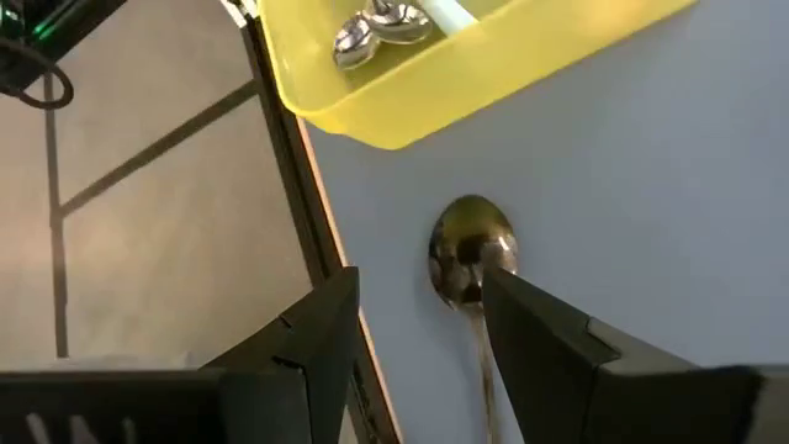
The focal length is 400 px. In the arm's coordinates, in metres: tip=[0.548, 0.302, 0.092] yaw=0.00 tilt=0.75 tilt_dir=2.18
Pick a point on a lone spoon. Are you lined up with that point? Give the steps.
Lone spoon: at (469, 258)
Going straight down, the gripper lands at: (493, 299)
Error right in the image ≈ -0.008 m
Error up in the image ≈ 0.017 m
Image right, in the arm's axes = (cos(yaw), sin(yaw)) = (cos(0.00), sin(0.00)) = (1.000, 0.000)
Image up, in the arm's axes = (-sin(yaw), cos(yaw)) = (0.000, 1.000)
Move = error right × image right + error up × image up = -0.008 × (1.000, 0.000) + 0.017 × (0.000, 1.000) = (-0.008, 0.017) m
Target = tip + move = (0.548, 0.302) + (-0.008, 0.017) = (0.540, 0.319) m
Length of the move = √((-0.008)² + 0.017²) = 0.019 m
Lined up (within 0.02 m)? 0.019 < 0.02, so yes
